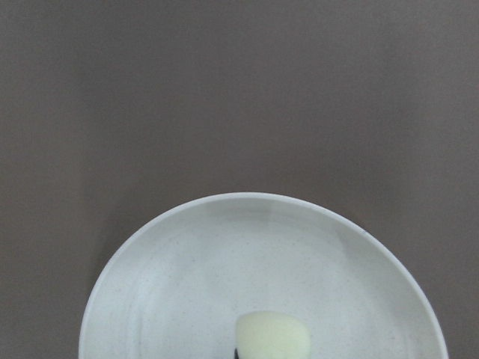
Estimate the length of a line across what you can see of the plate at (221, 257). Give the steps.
Actual span: about 16.5 cm
Opposite edges: (100, 275), (410, 275)
Span in the image = 410 - 100 = 310 px
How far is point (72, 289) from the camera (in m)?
0.226
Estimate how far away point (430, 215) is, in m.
0.194
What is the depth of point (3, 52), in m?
0.226
